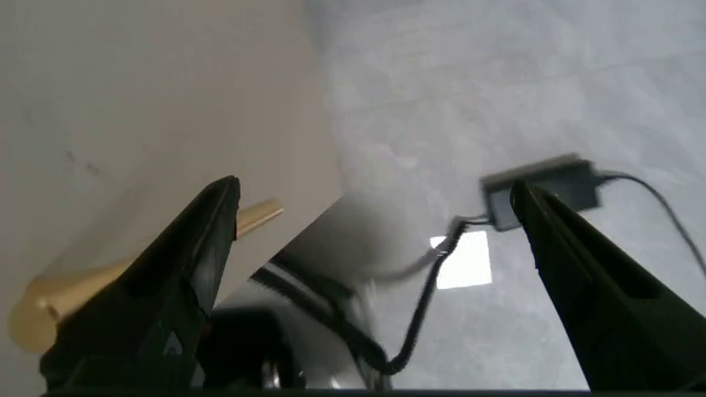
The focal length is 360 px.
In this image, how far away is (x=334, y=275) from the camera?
80.7 cm

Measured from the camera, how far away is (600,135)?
0.720m

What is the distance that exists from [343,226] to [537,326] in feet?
1.506

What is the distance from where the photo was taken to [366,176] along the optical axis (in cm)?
77.4

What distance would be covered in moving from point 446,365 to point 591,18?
2.509 feet

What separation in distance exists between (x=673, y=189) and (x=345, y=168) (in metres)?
0.660

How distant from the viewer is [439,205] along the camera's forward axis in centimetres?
76.9

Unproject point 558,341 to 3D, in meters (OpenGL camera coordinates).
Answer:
(0.438, -0.306, -0.756)

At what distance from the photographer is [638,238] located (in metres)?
0.729

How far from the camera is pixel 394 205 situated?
2.554 ft

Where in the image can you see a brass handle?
(55, 300)

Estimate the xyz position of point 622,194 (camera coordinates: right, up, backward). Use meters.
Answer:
(0.543, 0.004, -0.716)

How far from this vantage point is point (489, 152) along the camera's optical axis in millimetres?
750

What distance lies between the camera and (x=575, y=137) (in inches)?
28.64

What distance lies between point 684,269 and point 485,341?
426 mm
